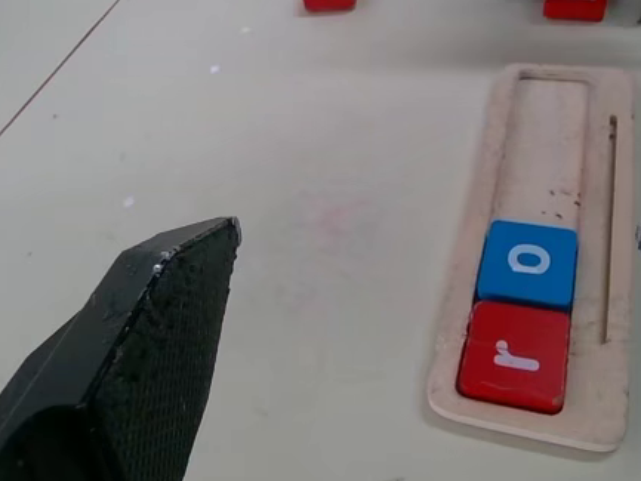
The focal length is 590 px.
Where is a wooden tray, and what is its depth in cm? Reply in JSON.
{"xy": [555, 151], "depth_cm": 23.0}
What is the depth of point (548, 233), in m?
0.199
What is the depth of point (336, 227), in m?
0.219
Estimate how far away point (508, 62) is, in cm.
27.1
